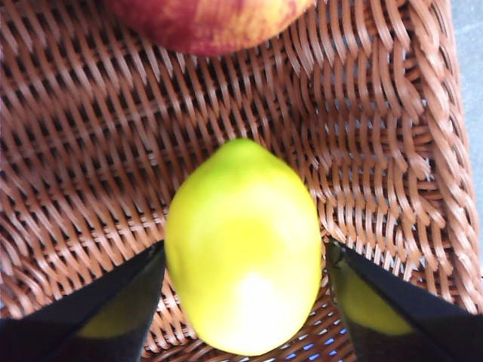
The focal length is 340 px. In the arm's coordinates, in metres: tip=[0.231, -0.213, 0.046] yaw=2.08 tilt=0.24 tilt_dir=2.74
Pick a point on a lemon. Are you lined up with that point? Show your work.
Lemon: pixel (243, 250)
Going straight down, the gripper lands at: (246, 250)
Offset right in the image: about -0.006 m
Offset up in the image: about 0.011 m
Image right, in the arm's axes = (cos(yaw), sin(yaw)) = (cos(2.08), sin(2.08)) = (-0.487, 0.873)
Image up, in the arm's axes = (-sin(yaw), cos(yaw)) = (-0.873, -0.487)
Move = offset right * image right + offset up * image up = -0.006 * (-0.487, 0.873) + 0.011 * (-0.873, -0.487) = (-0.007, -0.011) m
Target = tip + move = (0.231, -0.213) + (-0.007, -0.011) = (0.224, -0.224) m
Length of the move = sqrt((-0.007)^2 + (-0.011)^2) = 0.013 m
Lined up (within 0.02 m)? 0.013 < 0.02, so yes
